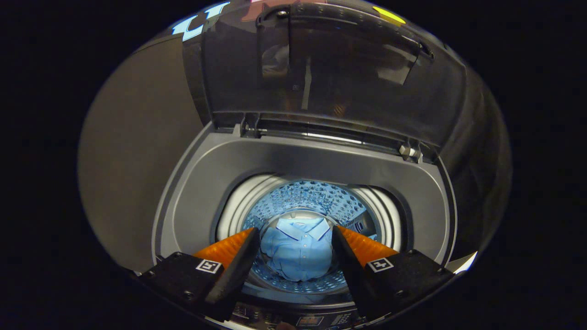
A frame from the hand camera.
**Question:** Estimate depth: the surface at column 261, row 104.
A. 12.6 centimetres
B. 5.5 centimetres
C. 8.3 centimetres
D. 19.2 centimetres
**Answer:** D. 19.2 centimetres

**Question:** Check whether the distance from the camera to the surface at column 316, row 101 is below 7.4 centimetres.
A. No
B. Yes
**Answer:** A. No

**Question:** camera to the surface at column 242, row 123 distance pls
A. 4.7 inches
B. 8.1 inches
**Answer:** B. 8.1 inches

